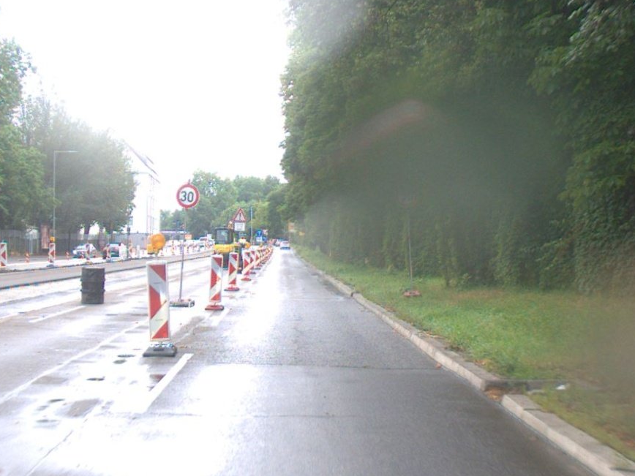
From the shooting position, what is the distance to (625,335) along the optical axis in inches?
626

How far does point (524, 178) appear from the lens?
2827 cm

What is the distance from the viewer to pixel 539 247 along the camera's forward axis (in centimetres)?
2839

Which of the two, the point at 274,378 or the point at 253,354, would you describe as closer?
the point at 274,378

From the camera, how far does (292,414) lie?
1061 centimetres

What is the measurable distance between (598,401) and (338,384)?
3506mm

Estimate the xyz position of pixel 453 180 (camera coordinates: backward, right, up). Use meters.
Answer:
(-33.51, 3.87, 1.54)

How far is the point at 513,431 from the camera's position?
9.88m

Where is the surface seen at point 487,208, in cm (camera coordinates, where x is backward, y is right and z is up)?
(-3330, 479, 78)

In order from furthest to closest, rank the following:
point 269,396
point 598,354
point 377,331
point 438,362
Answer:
point 377,331 → point 438,362 → point 598,354 → point 269,396

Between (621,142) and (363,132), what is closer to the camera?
(621,142)

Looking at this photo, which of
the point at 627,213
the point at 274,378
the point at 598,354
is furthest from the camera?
the point at 627,213

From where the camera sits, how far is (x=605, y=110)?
2049 cm

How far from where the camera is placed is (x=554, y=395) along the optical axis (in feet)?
35.3

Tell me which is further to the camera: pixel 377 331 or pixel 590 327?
pixel 377 331

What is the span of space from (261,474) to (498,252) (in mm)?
25643

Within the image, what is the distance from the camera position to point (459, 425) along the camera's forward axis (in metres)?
10.2

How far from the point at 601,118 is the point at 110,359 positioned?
375 inches

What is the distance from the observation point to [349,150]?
6267 centimetres

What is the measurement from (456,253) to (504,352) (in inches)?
798

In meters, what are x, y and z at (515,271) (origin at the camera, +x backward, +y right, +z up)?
(-28.64, 4.79, -0.78)

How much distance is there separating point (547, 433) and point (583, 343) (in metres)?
6.40

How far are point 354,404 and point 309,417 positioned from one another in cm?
98
